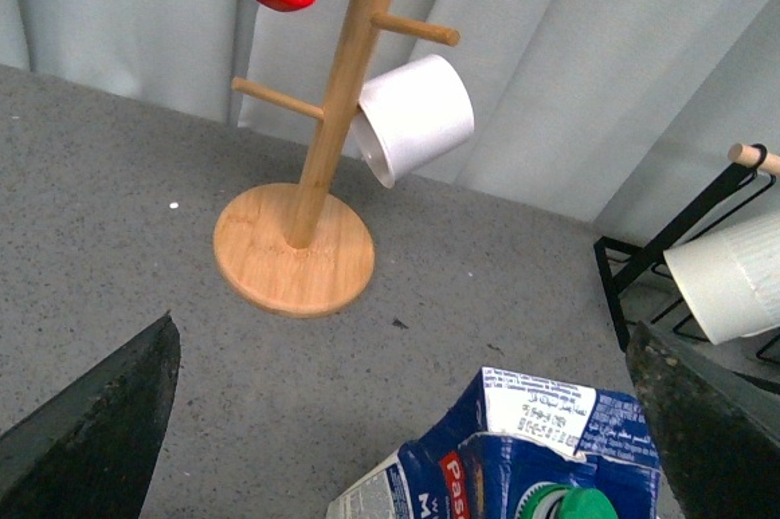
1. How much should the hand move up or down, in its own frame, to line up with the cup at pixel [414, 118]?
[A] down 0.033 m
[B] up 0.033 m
A
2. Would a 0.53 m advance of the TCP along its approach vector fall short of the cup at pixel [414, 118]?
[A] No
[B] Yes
A
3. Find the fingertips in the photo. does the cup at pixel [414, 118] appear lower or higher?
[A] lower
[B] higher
B
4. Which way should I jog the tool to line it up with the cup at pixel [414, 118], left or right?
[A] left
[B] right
B
